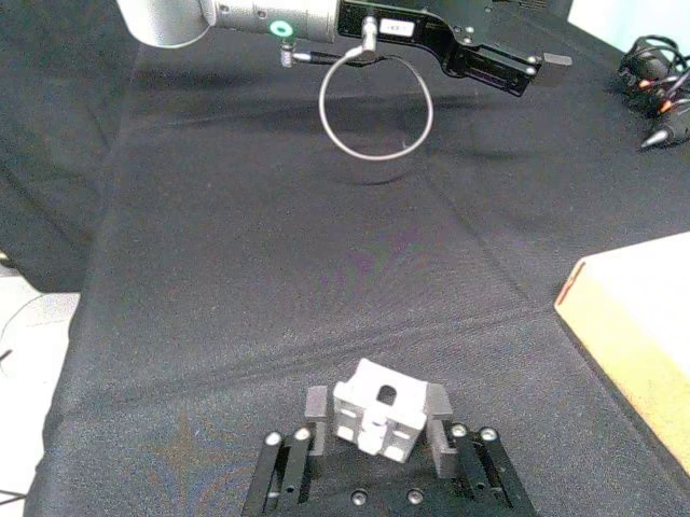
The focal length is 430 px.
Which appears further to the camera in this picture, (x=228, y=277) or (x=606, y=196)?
(x=606, y=196)

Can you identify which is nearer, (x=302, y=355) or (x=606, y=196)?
(x=302, y=355)

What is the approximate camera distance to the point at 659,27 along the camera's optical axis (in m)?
0.77

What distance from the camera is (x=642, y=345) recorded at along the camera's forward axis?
0.633ft

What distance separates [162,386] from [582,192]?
12.57 inches

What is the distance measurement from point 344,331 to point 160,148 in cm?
23.0

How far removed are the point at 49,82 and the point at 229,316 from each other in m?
0.76

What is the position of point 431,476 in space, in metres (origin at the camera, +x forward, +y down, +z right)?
(0.182, 0.094, 0.038)

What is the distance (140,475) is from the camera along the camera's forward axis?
0.583 ft

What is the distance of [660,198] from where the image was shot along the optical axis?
0.33 meters

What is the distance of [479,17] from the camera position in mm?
260

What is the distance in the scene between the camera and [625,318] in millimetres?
198

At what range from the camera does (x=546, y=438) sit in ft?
0.63

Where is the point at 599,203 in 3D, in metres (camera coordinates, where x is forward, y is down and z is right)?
(0.317, -0.043, 0.193)

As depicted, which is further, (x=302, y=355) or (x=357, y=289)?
(x=357, y=289)

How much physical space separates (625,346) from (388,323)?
11.6 cm

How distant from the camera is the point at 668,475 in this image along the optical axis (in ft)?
0.60
